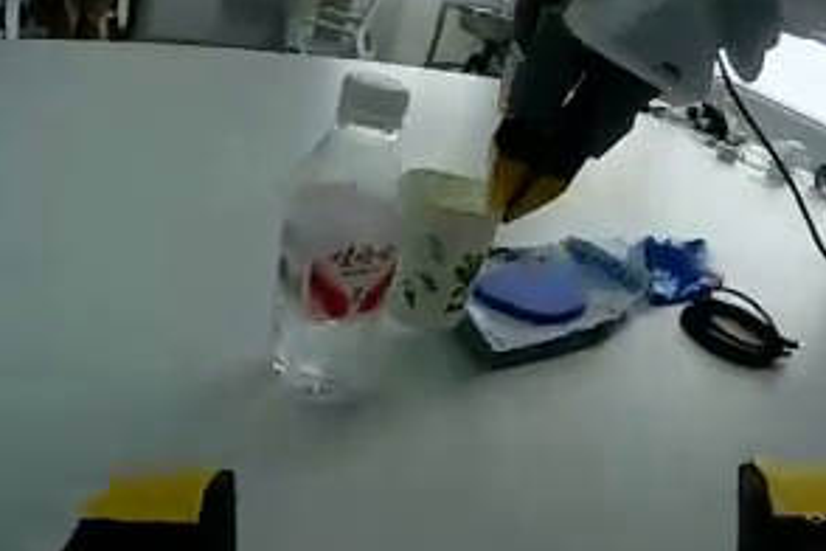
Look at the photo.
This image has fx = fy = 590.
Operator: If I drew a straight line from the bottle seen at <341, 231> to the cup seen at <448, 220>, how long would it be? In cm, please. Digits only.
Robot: 7.5
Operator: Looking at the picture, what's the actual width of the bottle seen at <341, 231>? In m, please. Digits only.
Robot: 0.056
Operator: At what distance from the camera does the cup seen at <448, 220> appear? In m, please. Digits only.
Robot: 0.323
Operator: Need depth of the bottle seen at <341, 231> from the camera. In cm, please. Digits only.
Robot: 26.4
